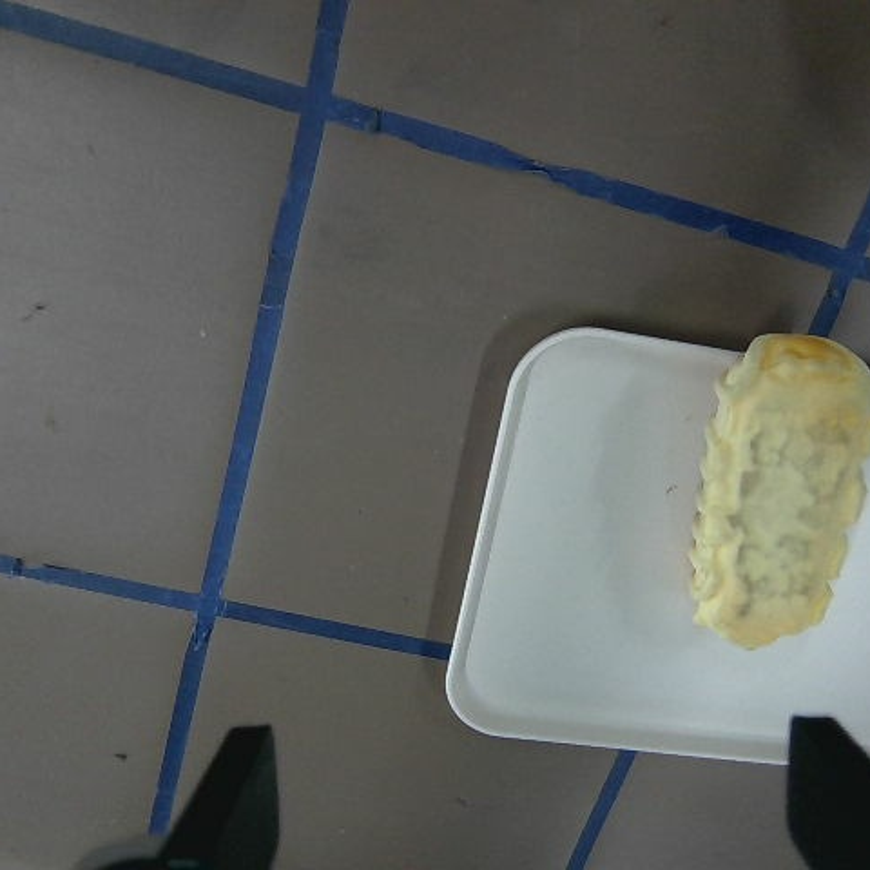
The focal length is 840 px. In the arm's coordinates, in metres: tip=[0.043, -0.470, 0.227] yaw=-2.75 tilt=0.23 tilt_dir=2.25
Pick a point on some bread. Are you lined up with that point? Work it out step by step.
Bread: at (792, 426)
Going straight down, the gripper lands at: (456, 400)
Gap right in the picture ≈ 0.132 m
Gap up in the picture ≈ -0.002 m
Picture right, in the arm's axes = (cos(yaw), sin(yaw)) = (cos(-2.75), sin(-2.75)) = (-0.924, -0.382)
Picture up, in the arm's axes = (-sin(yaw), cos(yaw)) = (0.382, -0.924)
Move = gap right * picture right + gap up * picture up = 0.132 * (-0.924, -0.382) + (-0.002) * (0.382, -0.924) = (-0.123, -0.049) m
Target = tip + move = (0.043, -0.470) + (-0.123, -0.049) = (-0.080, -0.519) m
Length of the move = sqrt((-0.123)^2 + (-0.049)^2) = 0.132 m
Lined up (within 0.02 m)? 0.132 >= 0.02, so no
